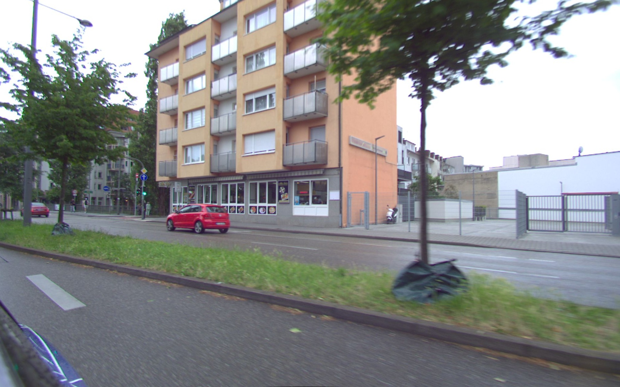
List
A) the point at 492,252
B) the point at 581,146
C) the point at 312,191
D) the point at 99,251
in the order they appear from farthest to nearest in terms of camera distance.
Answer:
the point at 581,146
the point at 312,191
the point at 492,252
the point at 99,251

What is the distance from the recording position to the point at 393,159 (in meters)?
26.4

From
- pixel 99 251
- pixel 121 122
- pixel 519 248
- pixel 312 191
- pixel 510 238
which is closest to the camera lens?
pixel 99 251

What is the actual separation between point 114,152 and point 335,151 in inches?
470

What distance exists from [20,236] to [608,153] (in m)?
64.6

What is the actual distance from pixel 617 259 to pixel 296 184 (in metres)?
16.0

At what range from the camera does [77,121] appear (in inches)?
426

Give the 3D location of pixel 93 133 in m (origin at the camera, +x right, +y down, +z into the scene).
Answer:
(-6.90, -1.86, 10.50)

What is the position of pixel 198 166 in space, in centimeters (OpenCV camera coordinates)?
(-875, -205, 2640)

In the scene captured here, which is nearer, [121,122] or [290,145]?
[121,122]

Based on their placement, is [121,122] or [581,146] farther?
[581,146]

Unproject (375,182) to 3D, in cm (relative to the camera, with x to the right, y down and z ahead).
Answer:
(498, -68, 2272)

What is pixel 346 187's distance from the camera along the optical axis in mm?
19771

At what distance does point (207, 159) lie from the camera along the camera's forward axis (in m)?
25.6

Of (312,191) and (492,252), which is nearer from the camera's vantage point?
(492,252)

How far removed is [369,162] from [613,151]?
45990 millimetres

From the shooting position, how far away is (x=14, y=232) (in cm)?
1332

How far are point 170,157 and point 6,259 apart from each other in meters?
23.6

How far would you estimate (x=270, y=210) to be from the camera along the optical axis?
75.1ft

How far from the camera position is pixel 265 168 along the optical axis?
859 inches

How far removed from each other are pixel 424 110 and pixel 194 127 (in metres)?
26.2

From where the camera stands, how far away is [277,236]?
15.8 meters

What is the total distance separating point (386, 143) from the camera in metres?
25.2
